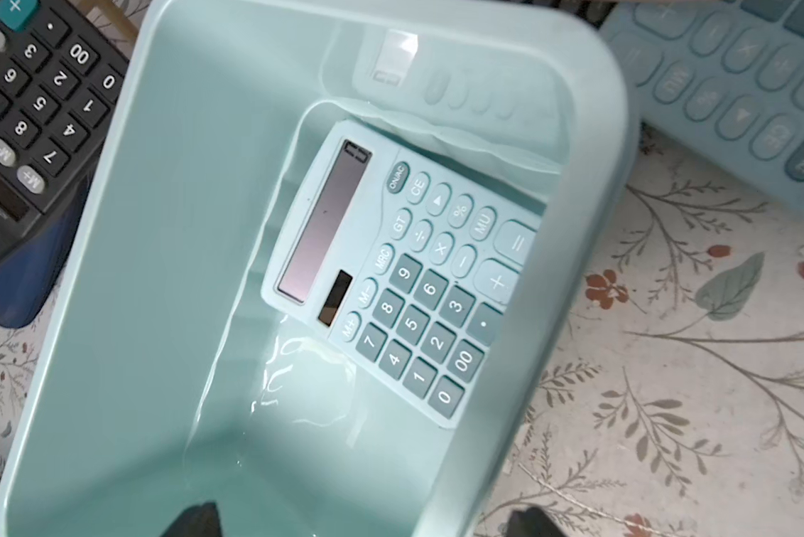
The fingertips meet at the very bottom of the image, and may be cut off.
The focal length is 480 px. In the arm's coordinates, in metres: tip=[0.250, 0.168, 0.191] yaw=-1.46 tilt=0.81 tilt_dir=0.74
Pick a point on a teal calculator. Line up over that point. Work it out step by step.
Teal calculator: at (406, 269)
Going straight down, the gripper lands at: (445, 485)
Error right in the picture ≈ -0.072 m
Error up in the picture ≈ 0.073 m
Picture right, in the arm's axes = (cos(yaw), sin(yaw)) = (cos(-1.46), sin(-1.46)) = (0.111, -0.994)
Picture up, in the arm's axes = (-sin(yaw), cos(yaw)) = (0.994, 0.111)
Move = error right × picture right + error up × picture up = -0.072 × (0.111, -0.994) + 0.073 × (0.994, 0.111) = (0.065, 0.080) m
New position = tip + move = (0.250, 0.168) + (0.065, 0.080) = (0.315, 0.248) m
Length of the move = √(0.065² + 0.080²) = 0.103 m
Already lined up (within 0.02 m)? 0.103 ≥ 0.02, so no
